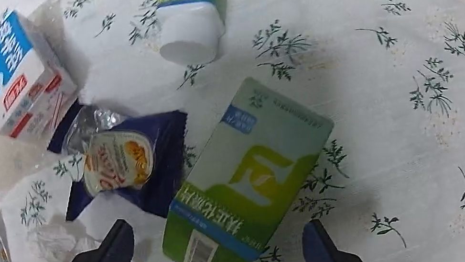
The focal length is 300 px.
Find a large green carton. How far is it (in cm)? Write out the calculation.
Location: (252, 184)
Edge pixels: (197, 159), (286, 213)
Span in the image = √((286 − 197)² + (213 − 159)²) = 104 px
Physical span ≈ 4.0 cm
Distance = focal length × physical span / span in the image = 300 × 4.0 / 104 = 11.5 cm
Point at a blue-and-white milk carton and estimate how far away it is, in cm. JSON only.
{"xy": [22, 78], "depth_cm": 17.6}
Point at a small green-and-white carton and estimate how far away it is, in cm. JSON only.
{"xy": [194, 12], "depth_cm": 16.5}
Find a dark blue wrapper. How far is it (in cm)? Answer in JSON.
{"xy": [128, 165], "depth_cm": 16.9}
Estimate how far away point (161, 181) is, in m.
0.177
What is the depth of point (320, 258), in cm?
9.2
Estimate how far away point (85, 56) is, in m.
0.225
